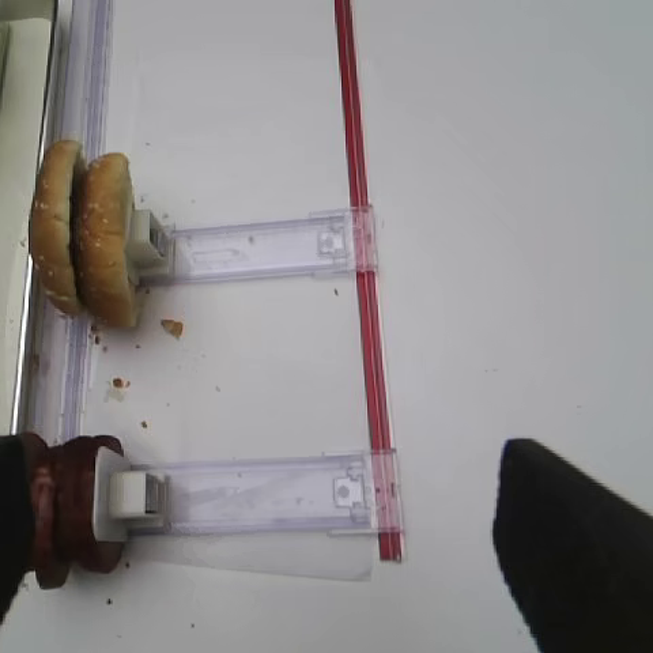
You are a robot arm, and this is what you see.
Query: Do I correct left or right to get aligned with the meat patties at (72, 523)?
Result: I'd say left.
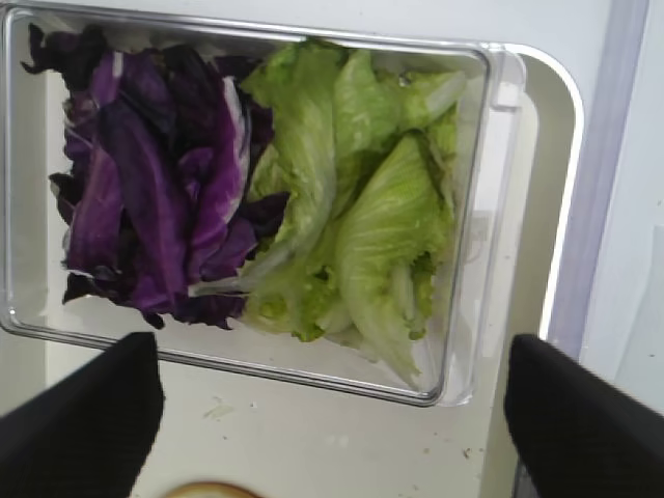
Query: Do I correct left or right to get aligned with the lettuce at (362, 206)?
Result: I'd say right.
